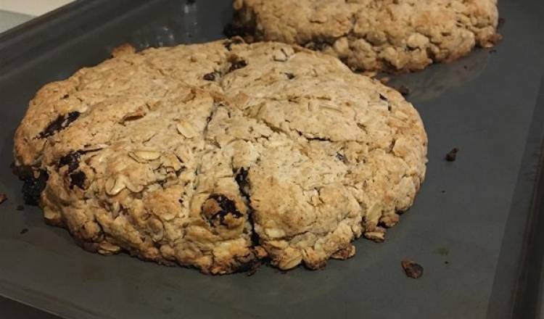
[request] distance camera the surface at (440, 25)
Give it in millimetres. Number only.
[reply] 519
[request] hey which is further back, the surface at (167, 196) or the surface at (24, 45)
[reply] surface at (24, 45)
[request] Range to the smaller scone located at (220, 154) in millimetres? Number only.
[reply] 397
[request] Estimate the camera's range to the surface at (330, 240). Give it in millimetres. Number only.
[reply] 390
